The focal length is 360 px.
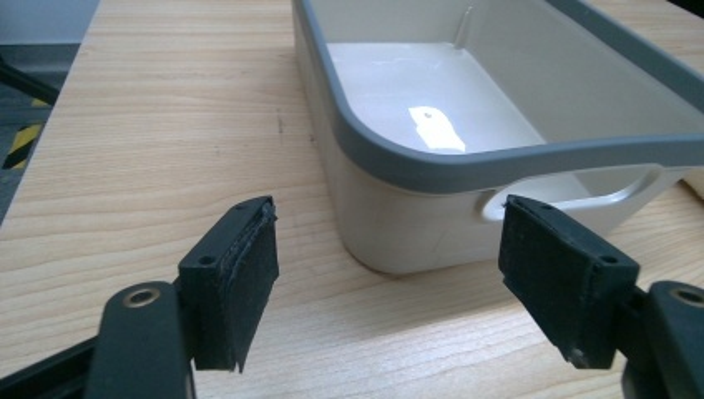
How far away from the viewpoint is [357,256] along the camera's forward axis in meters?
0.19

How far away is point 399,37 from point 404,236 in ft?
0.87

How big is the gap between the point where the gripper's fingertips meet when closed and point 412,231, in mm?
46

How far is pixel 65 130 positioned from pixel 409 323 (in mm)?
246

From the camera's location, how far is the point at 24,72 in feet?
3.73

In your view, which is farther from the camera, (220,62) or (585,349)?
(220,62)

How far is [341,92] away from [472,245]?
0.10 m

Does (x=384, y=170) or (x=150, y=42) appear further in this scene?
(x=150, y=42)

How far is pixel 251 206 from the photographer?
92mm

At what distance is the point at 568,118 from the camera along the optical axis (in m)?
0.26

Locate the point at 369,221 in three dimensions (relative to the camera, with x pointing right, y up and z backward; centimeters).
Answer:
(0.7, -1.0, -15.9)

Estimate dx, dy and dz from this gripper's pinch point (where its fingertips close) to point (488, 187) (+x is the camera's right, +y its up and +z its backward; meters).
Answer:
(0.040, 0.012, -0.017)

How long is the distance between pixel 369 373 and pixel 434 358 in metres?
0.03

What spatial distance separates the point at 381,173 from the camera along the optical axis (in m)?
0.12

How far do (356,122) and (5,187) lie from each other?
1.10 m

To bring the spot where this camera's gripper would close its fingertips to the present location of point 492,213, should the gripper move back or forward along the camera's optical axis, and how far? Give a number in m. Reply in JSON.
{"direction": "forward", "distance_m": 0.039}

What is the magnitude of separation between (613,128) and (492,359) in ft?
0.54

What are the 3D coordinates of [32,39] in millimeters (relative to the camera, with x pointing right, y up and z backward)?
(-963, 483, -1079)

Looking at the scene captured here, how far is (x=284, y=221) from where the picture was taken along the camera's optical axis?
20.6 centimetres

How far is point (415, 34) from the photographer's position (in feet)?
1.17

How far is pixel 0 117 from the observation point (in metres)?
1.01

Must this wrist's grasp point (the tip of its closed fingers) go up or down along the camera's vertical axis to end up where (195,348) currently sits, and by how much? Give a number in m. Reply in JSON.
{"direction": "down", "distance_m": 0.021}

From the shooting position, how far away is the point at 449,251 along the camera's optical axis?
0.18m

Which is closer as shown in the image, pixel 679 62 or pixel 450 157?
pixel 450 157

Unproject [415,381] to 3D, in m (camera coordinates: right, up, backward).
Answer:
(0.028, -0.079, -0.157)

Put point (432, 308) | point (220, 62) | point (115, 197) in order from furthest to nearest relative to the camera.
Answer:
point (220, 62) > point (115, 197) > point (432, 308)

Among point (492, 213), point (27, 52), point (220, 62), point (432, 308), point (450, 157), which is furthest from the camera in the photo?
point (27, 52)
